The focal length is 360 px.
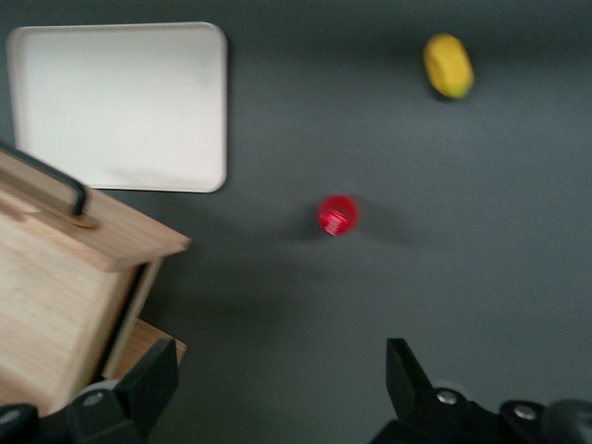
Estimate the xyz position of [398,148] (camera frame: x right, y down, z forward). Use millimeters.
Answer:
(154, -117, 559)

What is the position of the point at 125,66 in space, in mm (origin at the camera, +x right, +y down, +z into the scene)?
(-295, -264, 596)

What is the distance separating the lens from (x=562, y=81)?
1.698 ft

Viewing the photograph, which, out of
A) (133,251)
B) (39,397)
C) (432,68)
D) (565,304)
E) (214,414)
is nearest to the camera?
(133,251)

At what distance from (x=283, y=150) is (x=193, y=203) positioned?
0.591ft

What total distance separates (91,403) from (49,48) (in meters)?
0.72

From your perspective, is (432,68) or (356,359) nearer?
(432,68)

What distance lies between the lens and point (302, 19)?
0.55m

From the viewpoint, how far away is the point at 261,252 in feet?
2.00

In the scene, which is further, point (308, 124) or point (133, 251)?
point (308, 124)

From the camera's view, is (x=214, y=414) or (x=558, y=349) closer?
(x=558, y=349)

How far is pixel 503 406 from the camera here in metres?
0.09

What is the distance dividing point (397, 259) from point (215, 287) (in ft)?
1.04

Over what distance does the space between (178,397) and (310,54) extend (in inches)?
25.80

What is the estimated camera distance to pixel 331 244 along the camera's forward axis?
59.4cm

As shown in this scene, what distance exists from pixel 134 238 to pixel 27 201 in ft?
0.32

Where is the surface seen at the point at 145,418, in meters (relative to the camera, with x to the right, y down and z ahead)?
(-0.050, 0.063, 0.113)

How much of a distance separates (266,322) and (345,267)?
0.17 metres

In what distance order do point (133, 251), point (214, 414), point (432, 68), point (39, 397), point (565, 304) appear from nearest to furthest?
point (133, 251)
point (39, 397)
point (432, 68)
point (565, 304)
point (214, 414)

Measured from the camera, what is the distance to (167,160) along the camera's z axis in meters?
0.61

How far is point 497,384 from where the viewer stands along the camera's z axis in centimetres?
59.0

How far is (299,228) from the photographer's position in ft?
1.96

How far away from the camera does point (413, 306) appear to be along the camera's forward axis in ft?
1.94
